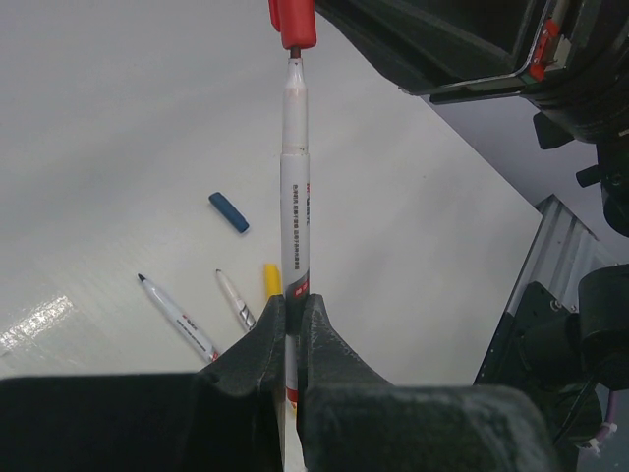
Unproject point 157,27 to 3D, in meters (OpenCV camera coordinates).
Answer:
(-0.176, -0.230, 0.411)

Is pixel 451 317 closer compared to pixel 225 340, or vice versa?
pixel 225 340

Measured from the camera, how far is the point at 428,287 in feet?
1.32

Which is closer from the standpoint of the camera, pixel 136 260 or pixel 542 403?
pixel 136 260

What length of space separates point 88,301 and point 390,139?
383 mm

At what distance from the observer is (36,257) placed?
26.0 centimetres

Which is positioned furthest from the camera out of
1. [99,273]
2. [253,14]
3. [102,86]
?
[253,14]

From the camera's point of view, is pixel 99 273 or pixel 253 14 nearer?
pixel 99 273

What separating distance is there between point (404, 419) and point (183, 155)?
35.4cm

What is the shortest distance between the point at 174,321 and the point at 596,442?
1.421ft

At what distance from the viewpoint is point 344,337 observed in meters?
0.33

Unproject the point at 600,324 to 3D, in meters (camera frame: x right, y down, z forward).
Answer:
(0.229, 0.069, 0.308)

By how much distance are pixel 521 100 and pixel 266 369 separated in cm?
58.8

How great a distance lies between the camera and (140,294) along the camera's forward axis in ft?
0.91

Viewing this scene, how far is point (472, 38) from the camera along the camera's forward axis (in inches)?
4.88

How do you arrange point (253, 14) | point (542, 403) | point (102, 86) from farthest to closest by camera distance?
point (253, 14)
point (542, 403)
point (102, 86)

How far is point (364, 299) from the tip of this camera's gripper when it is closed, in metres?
0.22

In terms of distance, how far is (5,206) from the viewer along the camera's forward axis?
0.27 metres

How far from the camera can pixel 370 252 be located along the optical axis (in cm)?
38.9

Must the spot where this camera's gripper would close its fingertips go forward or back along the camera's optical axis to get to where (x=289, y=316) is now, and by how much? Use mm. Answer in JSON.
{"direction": "back", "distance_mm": 26}

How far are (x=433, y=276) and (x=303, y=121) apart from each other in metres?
0.33

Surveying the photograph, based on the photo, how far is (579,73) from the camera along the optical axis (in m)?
0.17

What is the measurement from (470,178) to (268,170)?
0.30 metres

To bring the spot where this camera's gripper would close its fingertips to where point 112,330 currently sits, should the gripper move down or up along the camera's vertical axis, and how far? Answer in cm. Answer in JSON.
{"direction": "down", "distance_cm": 3.8}

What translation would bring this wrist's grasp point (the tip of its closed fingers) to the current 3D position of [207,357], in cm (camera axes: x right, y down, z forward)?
(-7.2, 5.9, 12.4)

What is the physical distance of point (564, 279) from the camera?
50.7 cm

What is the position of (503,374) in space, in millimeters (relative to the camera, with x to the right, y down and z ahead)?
(185, 135, 381)
